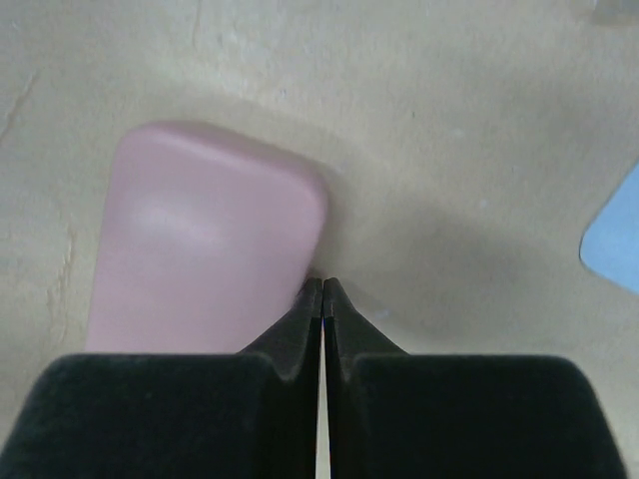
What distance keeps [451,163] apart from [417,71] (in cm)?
3.4

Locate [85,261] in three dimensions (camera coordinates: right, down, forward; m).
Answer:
(-0.101, 0.007, 0.163)

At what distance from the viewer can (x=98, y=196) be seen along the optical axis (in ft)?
0.502

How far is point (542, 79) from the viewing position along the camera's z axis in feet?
0.428

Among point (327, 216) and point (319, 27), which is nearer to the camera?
point (319, 27)

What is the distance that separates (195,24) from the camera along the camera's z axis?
131 millimetres

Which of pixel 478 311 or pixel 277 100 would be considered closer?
pixel 277 100

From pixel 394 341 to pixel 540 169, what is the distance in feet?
0.289

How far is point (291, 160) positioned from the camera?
0.465 ft

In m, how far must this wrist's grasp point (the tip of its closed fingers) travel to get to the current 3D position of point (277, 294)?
0.018

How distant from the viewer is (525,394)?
32mm

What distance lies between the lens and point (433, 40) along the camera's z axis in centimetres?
12.8

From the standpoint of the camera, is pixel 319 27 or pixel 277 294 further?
pixel 277 294

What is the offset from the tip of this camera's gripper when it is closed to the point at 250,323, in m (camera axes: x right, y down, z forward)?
(-0.029, 0.016, 0.007)

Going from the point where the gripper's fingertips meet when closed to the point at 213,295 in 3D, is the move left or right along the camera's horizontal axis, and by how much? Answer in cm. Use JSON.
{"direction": "left", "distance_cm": 4.3}

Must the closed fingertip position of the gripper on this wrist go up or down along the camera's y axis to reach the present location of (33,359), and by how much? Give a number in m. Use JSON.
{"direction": "down", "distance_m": 0.038}

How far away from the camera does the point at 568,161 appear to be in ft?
0.456

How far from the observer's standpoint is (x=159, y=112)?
5.55 inches

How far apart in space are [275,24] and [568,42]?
0.097m

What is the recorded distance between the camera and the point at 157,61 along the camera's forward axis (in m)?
0.135

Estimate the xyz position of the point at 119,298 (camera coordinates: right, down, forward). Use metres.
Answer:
(-0.084, 0.022, 0.158)

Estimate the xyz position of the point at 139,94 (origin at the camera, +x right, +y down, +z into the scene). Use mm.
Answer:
(-67, -54, 139)

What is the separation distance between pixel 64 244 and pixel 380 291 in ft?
0.434

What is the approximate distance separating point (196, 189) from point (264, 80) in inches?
1.77

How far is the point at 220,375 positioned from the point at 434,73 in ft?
0.422
